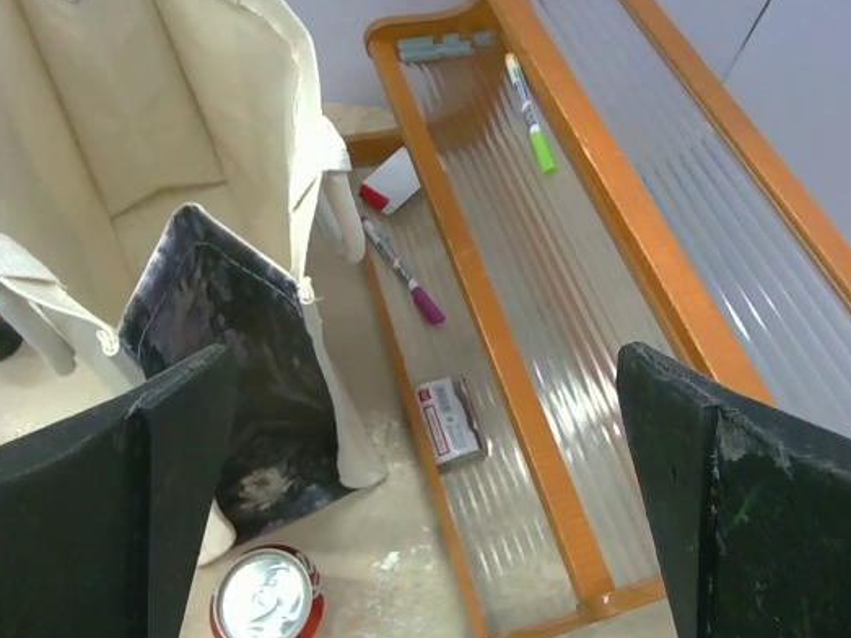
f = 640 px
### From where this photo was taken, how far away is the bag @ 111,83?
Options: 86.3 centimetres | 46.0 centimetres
46.0 centimetres

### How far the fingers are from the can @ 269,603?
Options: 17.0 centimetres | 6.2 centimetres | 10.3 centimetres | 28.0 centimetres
28.0 centimetres

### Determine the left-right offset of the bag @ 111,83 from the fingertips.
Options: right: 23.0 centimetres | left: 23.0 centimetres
left: 23.0 centimetres

